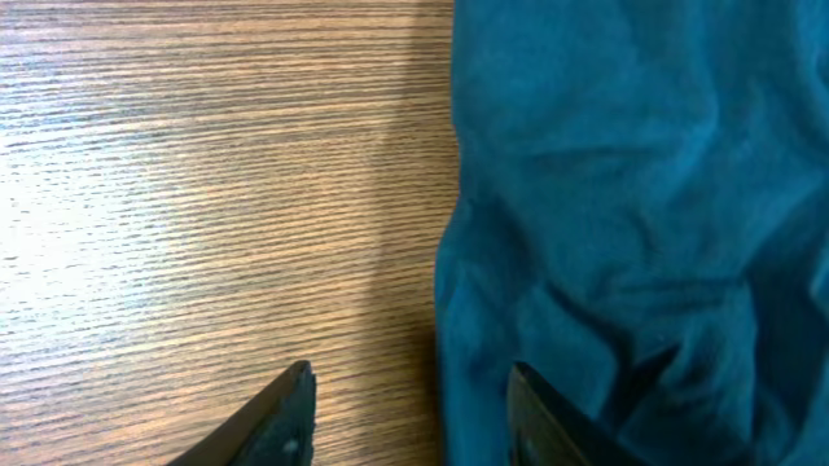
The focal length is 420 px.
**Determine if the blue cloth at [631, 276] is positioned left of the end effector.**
No

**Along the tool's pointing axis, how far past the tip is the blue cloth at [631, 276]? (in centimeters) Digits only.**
7.6

